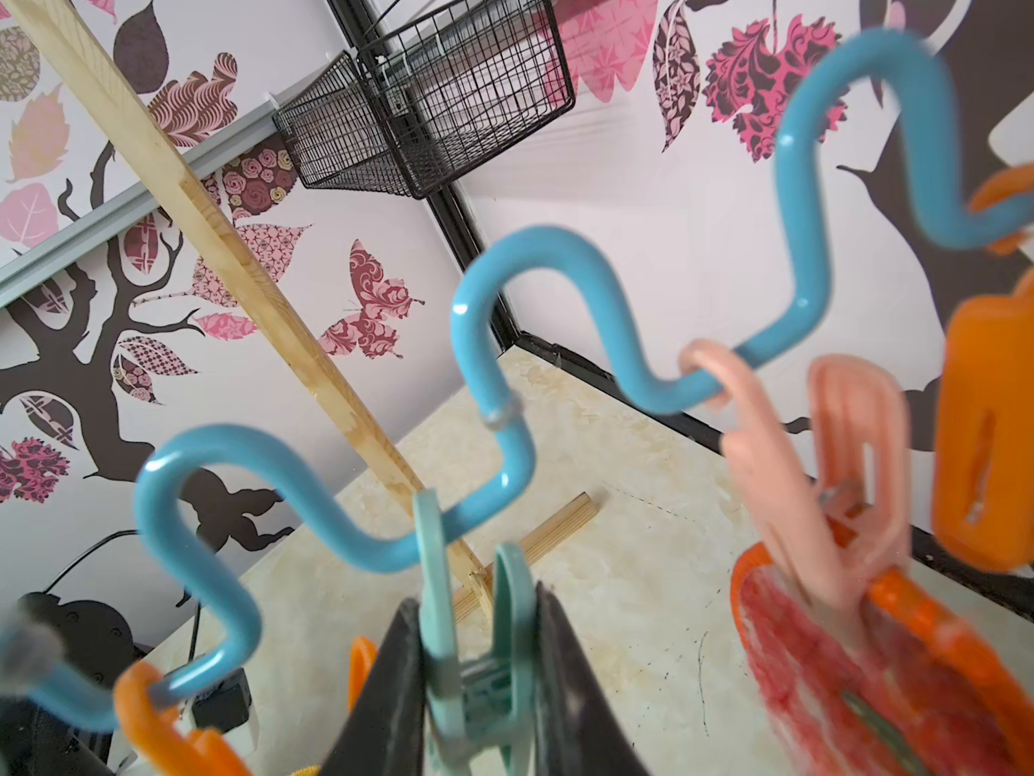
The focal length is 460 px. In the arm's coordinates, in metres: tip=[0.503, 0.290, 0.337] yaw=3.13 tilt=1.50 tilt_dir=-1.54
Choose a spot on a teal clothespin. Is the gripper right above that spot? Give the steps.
Teal clothespin: pixel (473, 676)
Going straight down, the gripper lands at: (476, 623)
Offset right in the image ≈ -0.001 m
Offset up in the image ≈ -0.009 m
Image right, in the arm's axes = (cos(yaw), sin(yaw)) = (cos(3.13), sin(3.13)) = (-1.000, 0.012)
Image up, in the arm's axes = (-sin(yaw), cos(yaw)) = (-0.012, -1.000)
Move = offset right * image right + offset up * image up = -0.001 * (-1.000, 0.012) + (-0.009) * (-0.012, -1.000) = (0.001, 0.009) m
Target = tip + move = (0.503, 0.290) + (0.001, 0.009) = (0.504, 0.299) m
Distance to move = sqrt(0.001^2 + 0.009^2) = 0.009 m
Lined up (within 0.02 m)? 0.009 < 0.02, so yes
